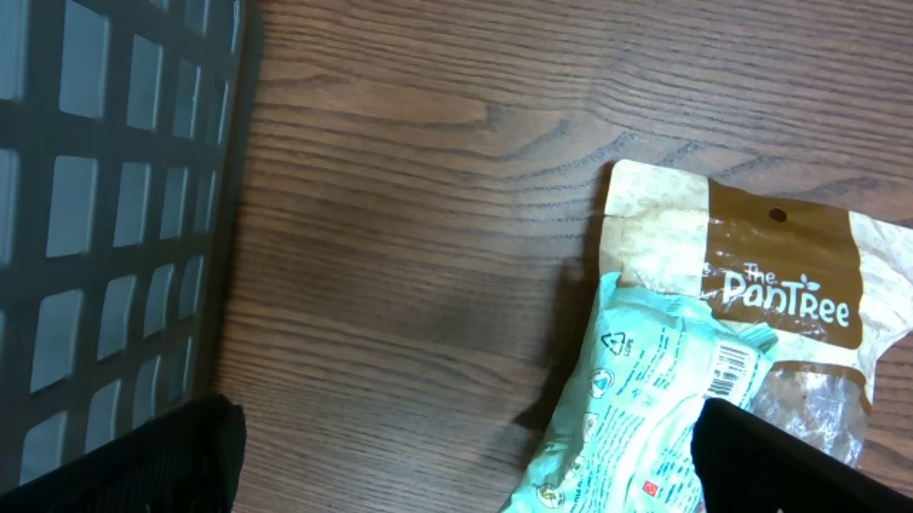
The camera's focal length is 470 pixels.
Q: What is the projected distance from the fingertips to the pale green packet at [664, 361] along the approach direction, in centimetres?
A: 7.4 centimetres
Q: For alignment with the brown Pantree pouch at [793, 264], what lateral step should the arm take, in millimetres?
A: right 144 millimetres
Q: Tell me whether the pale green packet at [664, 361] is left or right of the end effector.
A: right
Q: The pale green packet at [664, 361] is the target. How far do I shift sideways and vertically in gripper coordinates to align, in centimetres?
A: right 8.1 centimetres, down 4.4 centimetres
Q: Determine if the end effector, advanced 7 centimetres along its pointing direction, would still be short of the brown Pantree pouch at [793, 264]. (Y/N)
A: Y
